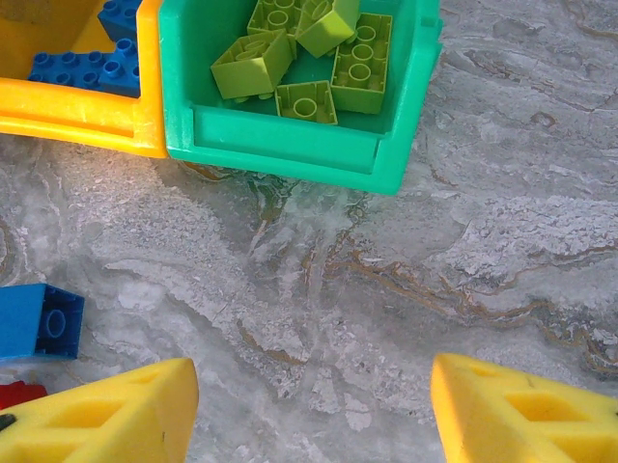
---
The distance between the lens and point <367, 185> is 187 millimeters.
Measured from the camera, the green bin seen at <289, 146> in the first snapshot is 185 millimeters away.
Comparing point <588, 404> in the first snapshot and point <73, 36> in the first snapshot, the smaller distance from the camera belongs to point <588, 404> in the first snapshot.
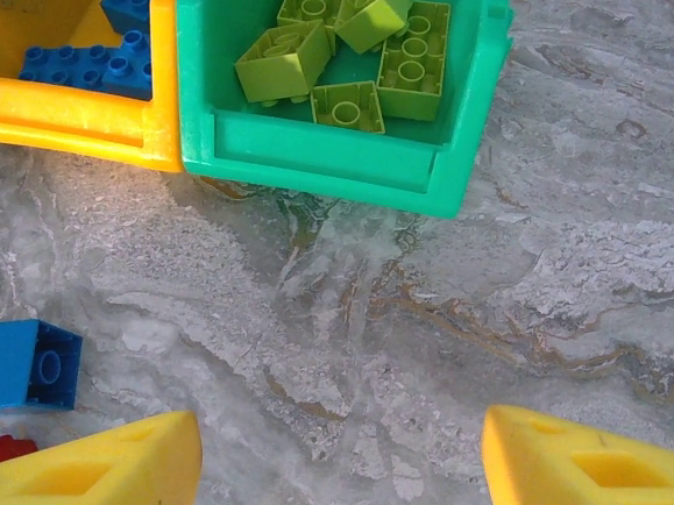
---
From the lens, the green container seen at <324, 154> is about 188 millimeters away.
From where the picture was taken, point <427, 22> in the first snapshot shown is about 161 millimeters away.
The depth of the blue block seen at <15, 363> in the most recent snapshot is 165 millimeters.
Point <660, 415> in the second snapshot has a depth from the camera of 181 millimeters.
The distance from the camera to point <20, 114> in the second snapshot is 203 millimeters.
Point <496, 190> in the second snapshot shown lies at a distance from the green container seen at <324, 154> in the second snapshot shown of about 92 millimeters.
